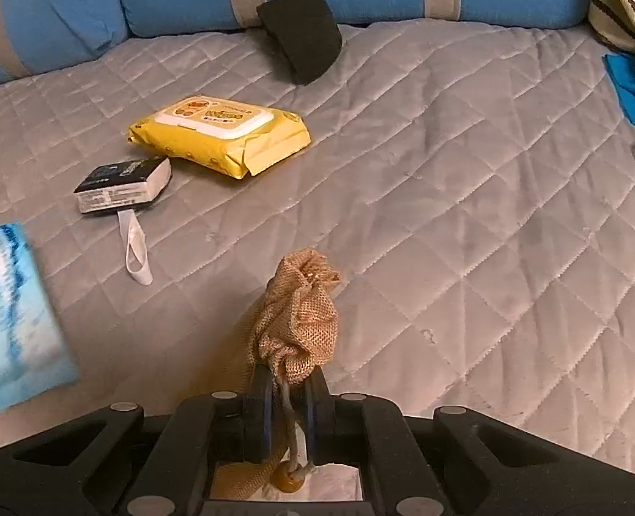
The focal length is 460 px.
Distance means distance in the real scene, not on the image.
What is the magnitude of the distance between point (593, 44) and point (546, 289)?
1.100 ft

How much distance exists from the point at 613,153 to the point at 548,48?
164mm

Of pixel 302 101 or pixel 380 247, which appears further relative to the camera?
pixel 302 101

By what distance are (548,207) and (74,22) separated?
23.59 inches

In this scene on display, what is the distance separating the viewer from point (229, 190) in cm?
36.1

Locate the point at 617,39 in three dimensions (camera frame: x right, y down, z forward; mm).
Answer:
(335, -240, 383)

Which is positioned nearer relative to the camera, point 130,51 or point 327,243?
point 327,243

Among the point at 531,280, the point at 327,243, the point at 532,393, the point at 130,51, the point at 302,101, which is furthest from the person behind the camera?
the point at 130,51

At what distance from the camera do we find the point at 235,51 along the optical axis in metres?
0.49

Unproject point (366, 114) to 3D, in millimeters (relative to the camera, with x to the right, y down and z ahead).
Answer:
(44, -126, 387)

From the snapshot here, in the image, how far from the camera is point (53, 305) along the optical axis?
0.31m

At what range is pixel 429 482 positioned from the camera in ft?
0.21

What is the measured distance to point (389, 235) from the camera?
1.007 ft

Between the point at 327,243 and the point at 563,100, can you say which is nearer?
the point at 327,243

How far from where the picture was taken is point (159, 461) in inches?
2.57

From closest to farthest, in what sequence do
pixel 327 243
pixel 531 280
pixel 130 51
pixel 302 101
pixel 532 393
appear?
pixel 532 393
pixel 531 280
pixel 327 243
pixel 302 101
pixel 130 51

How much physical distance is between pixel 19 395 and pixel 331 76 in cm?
38.6

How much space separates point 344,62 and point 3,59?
20.61 inches

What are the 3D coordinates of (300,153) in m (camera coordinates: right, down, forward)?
(-0.014, -0.087, 0.375)

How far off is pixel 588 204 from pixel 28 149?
0.56 m

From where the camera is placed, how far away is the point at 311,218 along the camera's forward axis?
1.079 ft

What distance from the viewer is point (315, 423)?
0.320 feet

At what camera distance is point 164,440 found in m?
0.07
